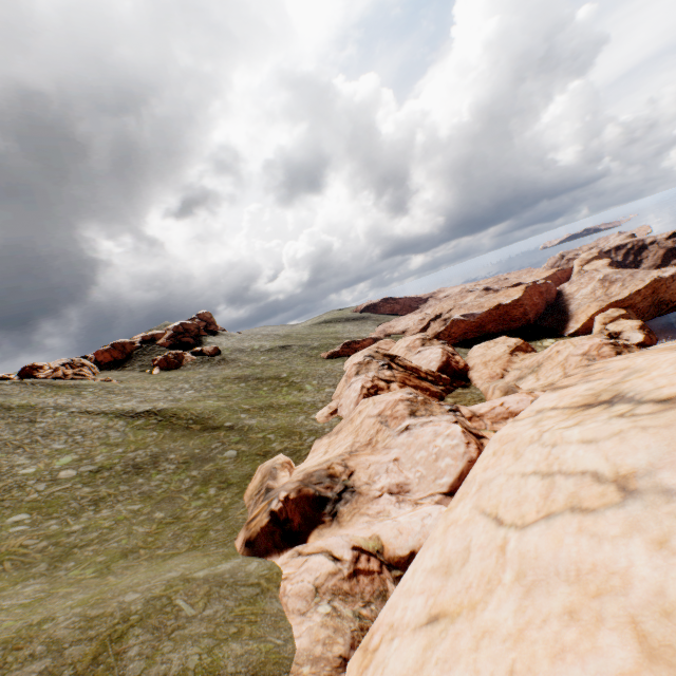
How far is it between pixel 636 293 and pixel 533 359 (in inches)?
1329

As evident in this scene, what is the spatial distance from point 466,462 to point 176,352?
64.5 metres

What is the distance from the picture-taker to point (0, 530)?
70.6 feet

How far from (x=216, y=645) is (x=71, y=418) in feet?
121

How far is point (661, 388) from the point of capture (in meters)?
3.99

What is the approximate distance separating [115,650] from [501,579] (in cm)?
1522

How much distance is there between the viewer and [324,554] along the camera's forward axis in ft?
55.3

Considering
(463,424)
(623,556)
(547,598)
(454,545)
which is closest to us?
(623,556)

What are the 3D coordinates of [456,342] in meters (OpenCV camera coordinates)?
(25.29, 1.01, 71.94)

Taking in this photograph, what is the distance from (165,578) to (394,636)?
1723 cm

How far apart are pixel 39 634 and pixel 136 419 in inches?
1179

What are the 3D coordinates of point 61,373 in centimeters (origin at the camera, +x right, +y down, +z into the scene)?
(-4436, 568, 5428)

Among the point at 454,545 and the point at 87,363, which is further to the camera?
the point at 87,363

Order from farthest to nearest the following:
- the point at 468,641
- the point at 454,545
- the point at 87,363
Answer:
the point at 87,363
the point at 454,545
the point at 468,641

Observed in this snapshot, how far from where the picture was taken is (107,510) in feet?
80.1

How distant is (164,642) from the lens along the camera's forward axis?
40.1ft

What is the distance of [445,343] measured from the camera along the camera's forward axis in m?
56.8

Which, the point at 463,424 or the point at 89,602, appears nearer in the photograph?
the point at 89,602

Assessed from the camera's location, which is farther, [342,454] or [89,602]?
[342,454]

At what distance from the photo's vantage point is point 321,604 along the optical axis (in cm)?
1441

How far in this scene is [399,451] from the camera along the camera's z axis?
80.2 feet

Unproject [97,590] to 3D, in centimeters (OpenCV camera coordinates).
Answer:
(-1078, 1134, 1516)

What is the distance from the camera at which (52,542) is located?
2073 centimetres
